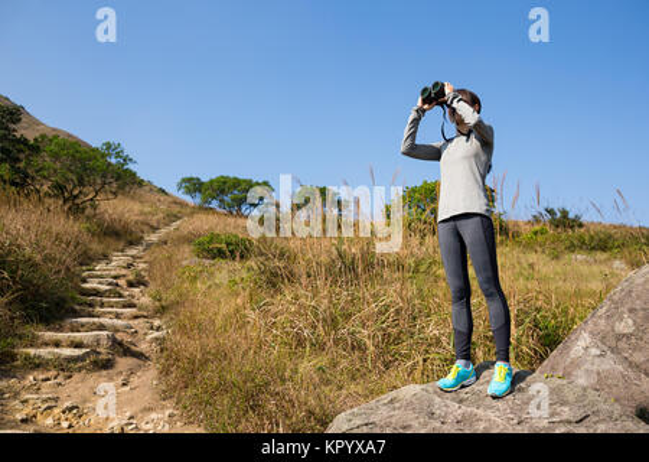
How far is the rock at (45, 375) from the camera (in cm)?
402.3
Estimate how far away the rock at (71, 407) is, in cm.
350.6
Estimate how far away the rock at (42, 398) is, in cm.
362.3
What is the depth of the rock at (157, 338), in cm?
523.8
